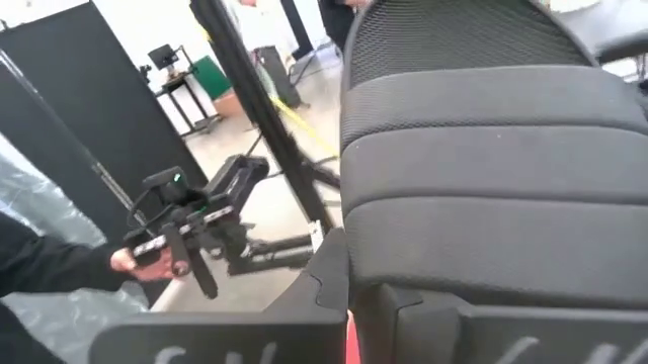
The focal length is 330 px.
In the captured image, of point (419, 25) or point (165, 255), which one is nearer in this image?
point (419, 25)

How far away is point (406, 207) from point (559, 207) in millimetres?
34

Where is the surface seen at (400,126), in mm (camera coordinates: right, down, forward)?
(21, -15, 88)

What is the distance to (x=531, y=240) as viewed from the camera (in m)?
0.071

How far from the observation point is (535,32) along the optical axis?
99mm

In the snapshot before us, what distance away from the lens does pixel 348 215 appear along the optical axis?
0.088 metres

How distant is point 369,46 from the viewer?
0.342 ft

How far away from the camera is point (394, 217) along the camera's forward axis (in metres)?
0.079

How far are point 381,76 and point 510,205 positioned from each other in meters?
0.052

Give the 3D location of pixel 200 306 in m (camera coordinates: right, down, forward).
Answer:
(-0.746, 0.769, 2.037)

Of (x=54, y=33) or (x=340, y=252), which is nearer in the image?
(x=340, y=252)

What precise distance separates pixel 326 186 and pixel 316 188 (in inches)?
0.78

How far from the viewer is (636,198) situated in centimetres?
7.2

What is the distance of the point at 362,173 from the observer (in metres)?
0.087

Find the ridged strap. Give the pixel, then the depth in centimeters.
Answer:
(486, 233), 7.3 centimeters

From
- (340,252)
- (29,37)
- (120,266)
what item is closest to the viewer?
(340,252)

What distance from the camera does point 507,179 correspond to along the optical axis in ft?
0.254

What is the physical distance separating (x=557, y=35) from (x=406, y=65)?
0.152ft
